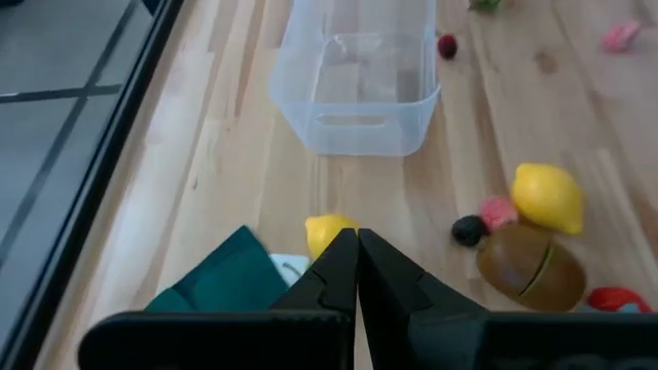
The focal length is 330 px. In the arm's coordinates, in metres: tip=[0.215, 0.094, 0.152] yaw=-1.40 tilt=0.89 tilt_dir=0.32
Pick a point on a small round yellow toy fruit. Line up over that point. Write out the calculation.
Small round yellow toy fruit: at (547, 194)
Going straight down, the gripper lands at: (386, 323)
Offset right in the picture ≈ 0.127 m
Offset up in the picture ≈ 0.081 m
Picture right, in the arm's axes = (cos(yaw), sin(yaw)) = (cos(-1.40), sin(-1.40)) = (0.170, -0.985)
Picture up, in the arm's axes = (-sin(yaw), cos(yaw)) = (0.985, 0.170)
Move = offset right · picture right + offset up · picture up = 0.127 · (0.170, -0.985) + 0.081 · (0.985, 0.170) = (0.101, -0.111) m
Target = tip + move = (0.215, 0.094) + (0.101, -0.111) = (0.316, -0.017) m
Length of the move = √(0.101² + (-0.111)²) = 0.150 m
Lined up before the move (within 0.02 m)? 0.150 ≥ 0.02, so no
